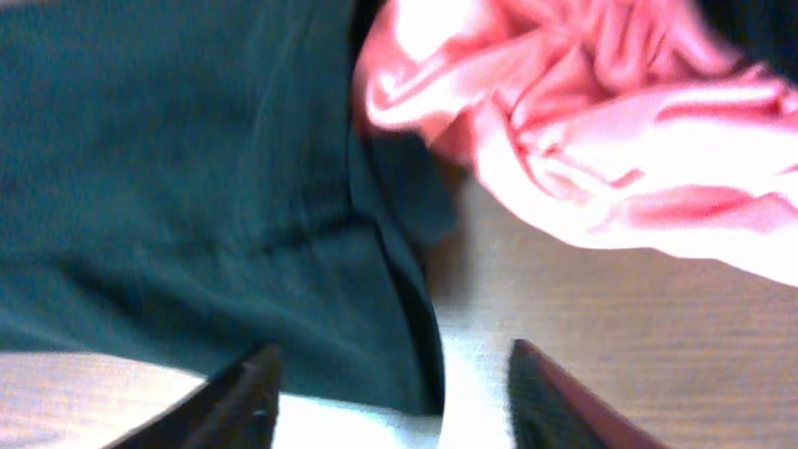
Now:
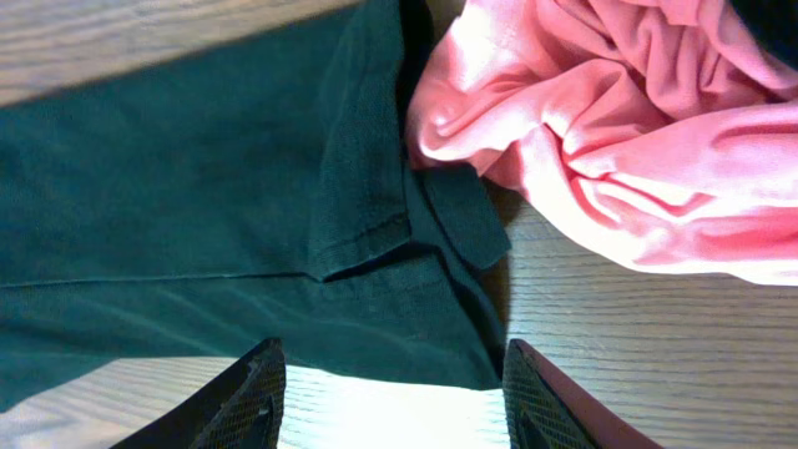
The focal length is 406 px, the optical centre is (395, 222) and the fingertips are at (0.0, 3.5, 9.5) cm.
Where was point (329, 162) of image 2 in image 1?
[265, 119]
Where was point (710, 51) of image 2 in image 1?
[657, 28]
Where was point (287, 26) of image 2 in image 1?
out of view
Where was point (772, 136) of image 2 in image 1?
[710, 113]
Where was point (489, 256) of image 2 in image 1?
[436, 228]
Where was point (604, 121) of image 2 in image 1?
[554, 93]
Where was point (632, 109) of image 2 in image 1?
[582, 82]
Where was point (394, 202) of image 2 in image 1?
[336, 169]
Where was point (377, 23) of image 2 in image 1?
out of view
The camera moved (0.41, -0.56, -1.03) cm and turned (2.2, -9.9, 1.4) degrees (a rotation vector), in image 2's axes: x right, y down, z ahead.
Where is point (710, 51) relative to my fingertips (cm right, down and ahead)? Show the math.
In image 1: (657, 28)
Lens distortion: small
With the camera's turn undone = (657, 28) rotated by (-2.2, 9.9, -1.4) degrees = (758, 13)
Parallax in x = 758 - 710 = 48 px
Pixels from centre = 758 - 395 = 363 px
Depth = (focal length * move right - pixels from centre * move ahead) / parallax = (406 * 0.41 - 363 * (-1.03)) / 48 = (166.46 - (-373.89)) / 48 = 540.35 / 48 = 11.3 cm
Right of the camera = (x - centre x) * depth / focal length = (710 - 395) * 11.3 / 406 = 8.8 cm
Down from the camera = (y - centre y) * depth / focal length = (51 - 222) * 11.3 / 406 = -4.8 cm
Offset = (right, down, depth) - fingertips = (8.8, -4.8, 11.3) - (0.0, 3.5, 9.5) = (8.8, -8.3, 1.8) cm
Would the fingertips close on that exact spot? no
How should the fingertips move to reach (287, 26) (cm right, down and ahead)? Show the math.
In image 1: out of view, so can't triangulate
Depth by eye ≈ 18.4 cm
Right of the camera = (x - centre x) * depth / focal length = (287 - 395) * 18.4 / 406 = -4.9 cm
Down from the camera = (y - centre y) * depth / focal length = (26 - 222) * 18.4 / 406 = -8.9 cm
Offset = (right, down, depth) - fingertips = (-4.9, -8.9, 18.4) - (0.0, 3.5, 9.5) = (-4.9, -12.4, 8.9) cm
Would the fingertips close on that exact spot? no
